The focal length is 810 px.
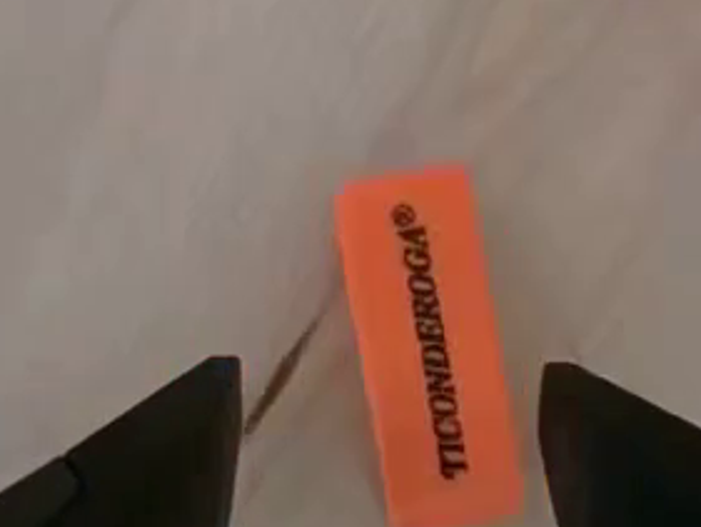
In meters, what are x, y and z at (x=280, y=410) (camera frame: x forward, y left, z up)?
(0.136, 0.012, -0.025)

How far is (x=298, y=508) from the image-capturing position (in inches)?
5.36

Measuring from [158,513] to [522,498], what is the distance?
76 millimetres

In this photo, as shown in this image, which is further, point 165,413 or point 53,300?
point 53,300

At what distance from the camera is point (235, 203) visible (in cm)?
13.6

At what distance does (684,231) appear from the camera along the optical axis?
0.465 ft

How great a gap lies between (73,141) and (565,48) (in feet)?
0.280

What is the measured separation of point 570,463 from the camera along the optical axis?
9.6 cm

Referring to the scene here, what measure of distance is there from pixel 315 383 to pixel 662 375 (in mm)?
60

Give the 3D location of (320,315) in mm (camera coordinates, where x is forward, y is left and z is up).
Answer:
(137, 5, -9)

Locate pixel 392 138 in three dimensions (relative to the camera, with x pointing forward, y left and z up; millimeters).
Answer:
(138, -7, 21)

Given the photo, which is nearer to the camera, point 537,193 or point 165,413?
point 165,413

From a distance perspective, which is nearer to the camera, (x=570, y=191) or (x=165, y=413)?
(x=165, y=413)

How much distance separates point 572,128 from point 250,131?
5.5cm

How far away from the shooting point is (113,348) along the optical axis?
134 millimetres

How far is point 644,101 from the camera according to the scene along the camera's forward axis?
0.141 metres

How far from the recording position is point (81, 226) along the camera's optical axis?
5.27 inches

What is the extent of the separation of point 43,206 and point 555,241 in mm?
87

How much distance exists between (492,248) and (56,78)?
0.261 feet

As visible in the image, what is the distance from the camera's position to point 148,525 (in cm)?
6.7

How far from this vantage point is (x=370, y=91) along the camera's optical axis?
0.138 meters
